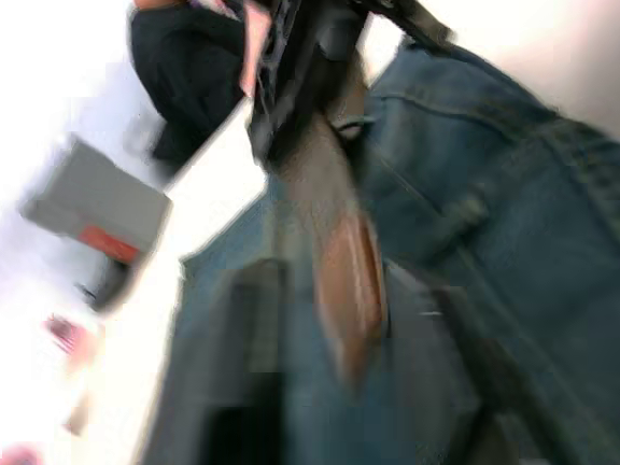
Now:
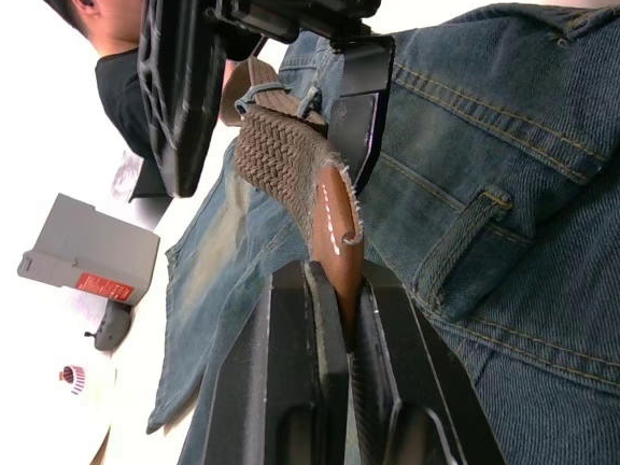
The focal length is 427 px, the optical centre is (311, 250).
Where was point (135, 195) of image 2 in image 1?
[153, 156]
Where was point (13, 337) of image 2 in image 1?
[5, 279]
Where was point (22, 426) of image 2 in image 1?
[1, 373]
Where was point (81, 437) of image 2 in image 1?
[59, 394]
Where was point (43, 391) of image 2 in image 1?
[28, 340]
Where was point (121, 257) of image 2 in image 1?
[130, 217]
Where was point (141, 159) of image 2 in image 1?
[162, 119]
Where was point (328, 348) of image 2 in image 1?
on the gripper
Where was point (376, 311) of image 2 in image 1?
on the gripper
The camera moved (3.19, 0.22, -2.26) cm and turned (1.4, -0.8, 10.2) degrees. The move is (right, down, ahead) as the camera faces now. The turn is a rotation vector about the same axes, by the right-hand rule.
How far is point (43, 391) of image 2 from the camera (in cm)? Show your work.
Match in image 1: (28, 340)
Lens distortion: small
With the camera's turn undone = (28, 340) rotated by (-1.4, 0.8, -10.2) degrees = (56, 398)
Parallax in x = 56 - 43 = 13 px
Pixels from centre = 56 - 311 = -255 px
Depth = (focal length · move right - pixels from centre · move ahead) / parallax = (427 · 3.19 - (-255) · (-2.26)) / 13 = (1362.13 - 576.3) / 13 = 785.83 / 13 = 60.4 cm
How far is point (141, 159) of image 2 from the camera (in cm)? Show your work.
Match in image 1: (162, 119)
Lens distortion: small
With the camera's turn undone = (162, 119) rotated by (-1.4, 0.8, -10.2) degrees = (150, 158)
Parallax in x = 150 - 141 = 9 px, too small to triangulate
Estimated depth ≈ 108.4 cm
